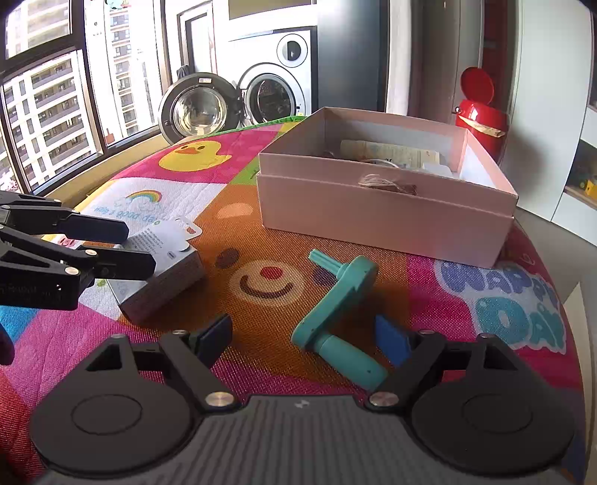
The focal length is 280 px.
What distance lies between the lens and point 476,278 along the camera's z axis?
186 millimetres

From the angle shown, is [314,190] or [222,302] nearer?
[222,302]

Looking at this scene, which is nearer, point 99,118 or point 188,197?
point 188,197

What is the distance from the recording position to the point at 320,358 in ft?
0.48

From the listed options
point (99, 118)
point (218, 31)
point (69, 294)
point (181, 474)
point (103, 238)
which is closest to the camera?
point (181, 474)

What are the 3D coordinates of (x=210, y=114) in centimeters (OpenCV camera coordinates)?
(-59.0, -88.0, 155.7)

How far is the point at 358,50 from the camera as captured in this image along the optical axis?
3.197 ft

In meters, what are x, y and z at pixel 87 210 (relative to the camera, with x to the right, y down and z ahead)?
(-0.282, -0.054, 0.281)

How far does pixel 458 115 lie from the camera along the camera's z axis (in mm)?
961

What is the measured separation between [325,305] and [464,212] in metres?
0.12

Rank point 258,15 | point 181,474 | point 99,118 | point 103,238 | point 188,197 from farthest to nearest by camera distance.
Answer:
point 99,118, point 258,15, point 188,197, point 103,238, point 181,474

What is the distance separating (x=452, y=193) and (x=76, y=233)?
0.27 m

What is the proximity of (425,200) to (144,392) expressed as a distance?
0.19m

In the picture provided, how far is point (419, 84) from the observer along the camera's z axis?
1.06m

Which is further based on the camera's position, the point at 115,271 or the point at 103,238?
the point at 103,238

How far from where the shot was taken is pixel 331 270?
177 mm

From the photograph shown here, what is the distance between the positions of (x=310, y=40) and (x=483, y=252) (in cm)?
132.3

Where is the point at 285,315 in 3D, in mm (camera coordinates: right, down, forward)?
(-11, 39, 171)

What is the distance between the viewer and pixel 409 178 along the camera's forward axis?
0.570ft

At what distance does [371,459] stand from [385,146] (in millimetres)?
347

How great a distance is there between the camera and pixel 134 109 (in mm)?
1759

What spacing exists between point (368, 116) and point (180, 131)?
1.50 m

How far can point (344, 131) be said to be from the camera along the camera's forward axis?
1.131ft
